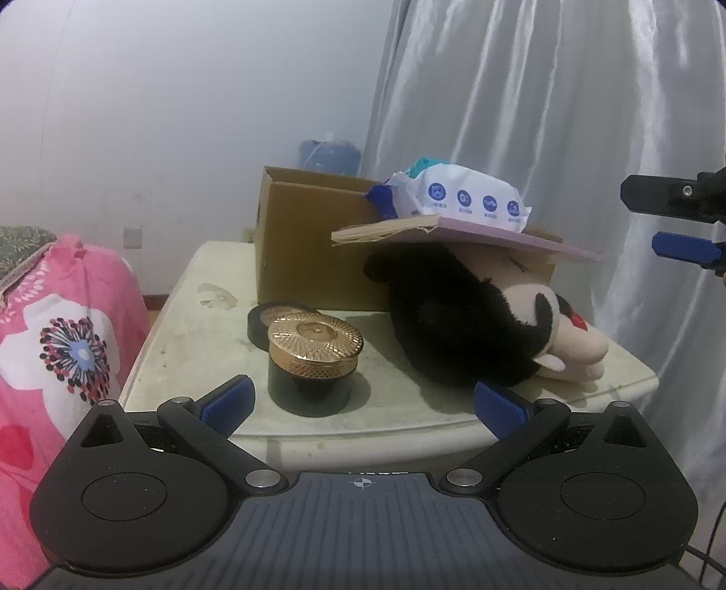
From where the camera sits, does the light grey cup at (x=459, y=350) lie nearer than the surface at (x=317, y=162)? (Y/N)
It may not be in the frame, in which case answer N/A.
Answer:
N/A
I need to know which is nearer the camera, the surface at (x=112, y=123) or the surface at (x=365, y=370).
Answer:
surface at (x=365, y=370)
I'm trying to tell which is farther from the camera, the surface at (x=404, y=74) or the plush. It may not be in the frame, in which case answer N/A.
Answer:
surface at (x=404, y=74)
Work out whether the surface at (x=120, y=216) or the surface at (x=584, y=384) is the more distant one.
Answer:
surface at (x=120, y=216)
